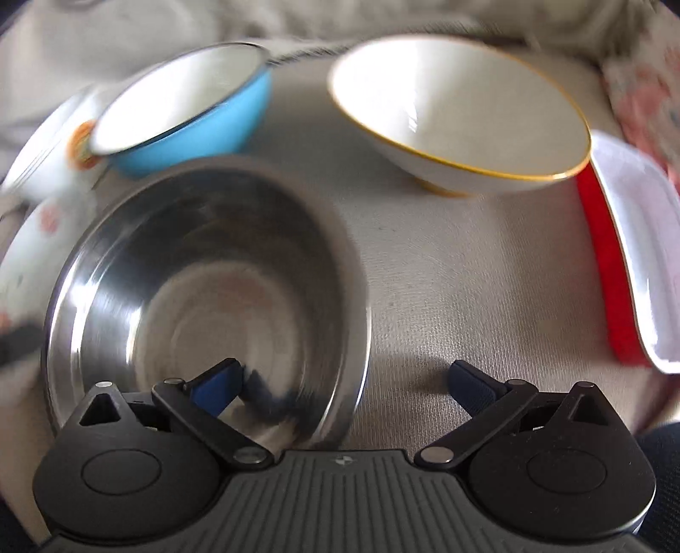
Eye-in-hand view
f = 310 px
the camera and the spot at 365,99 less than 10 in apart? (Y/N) Y.
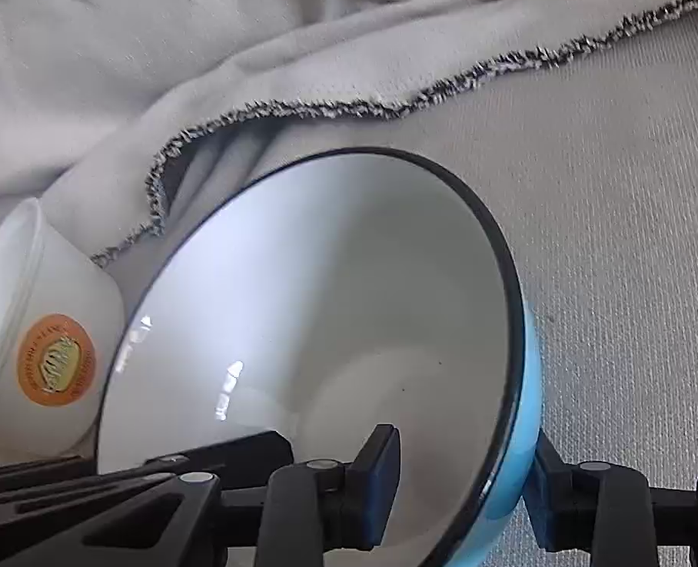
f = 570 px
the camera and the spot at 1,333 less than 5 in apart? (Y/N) N.
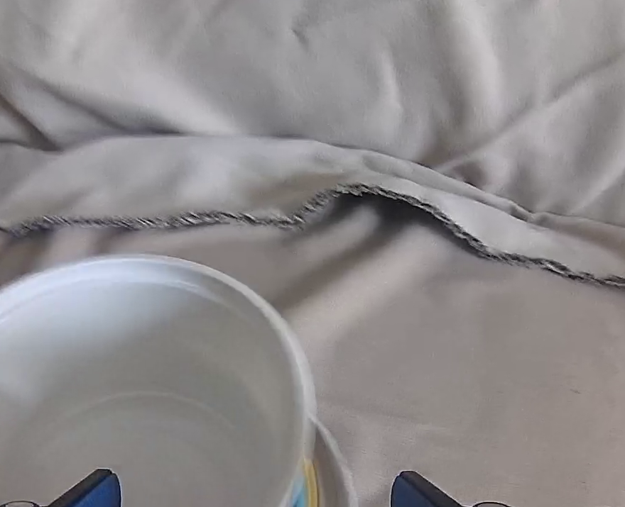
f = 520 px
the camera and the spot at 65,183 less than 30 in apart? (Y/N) Y.
